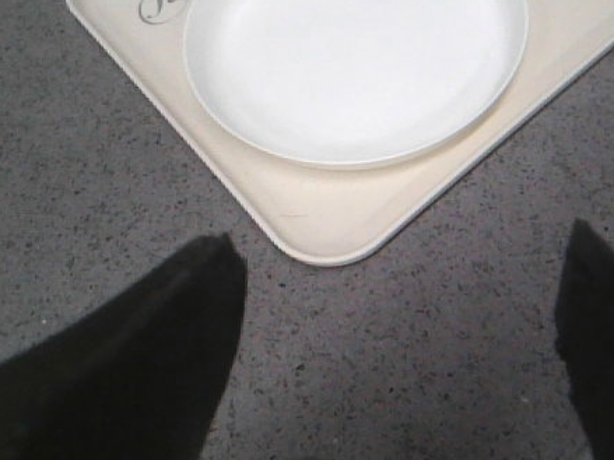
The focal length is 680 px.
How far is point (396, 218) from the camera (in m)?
0.315
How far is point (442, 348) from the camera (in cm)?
28.7
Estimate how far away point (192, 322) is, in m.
0.097
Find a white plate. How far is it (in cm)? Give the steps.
Pixel: (358, 34)
Opposite edges: (185, 35), (526, 35)
Size in the image = 526 - 185 = 341 px
Physical size ≈ 18.1 cm
Distance = focal length * physical size / size in the image = 680 * 18.1 / 341 = 36.1 cm
